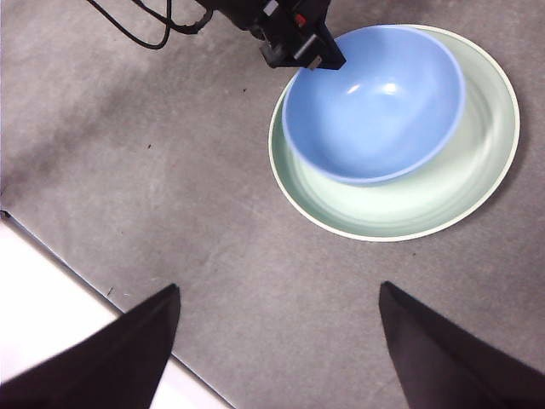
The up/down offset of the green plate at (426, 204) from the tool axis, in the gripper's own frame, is 4.2 cm down.
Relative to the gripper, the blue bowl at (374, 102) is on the right.
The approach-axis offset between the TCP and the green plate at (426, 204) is 18.6 cm.
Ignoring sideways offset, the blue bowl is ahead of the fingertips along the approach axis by 26.7 cm.
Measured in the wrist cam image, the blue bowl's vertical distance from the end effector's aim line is 3.0 cm up.
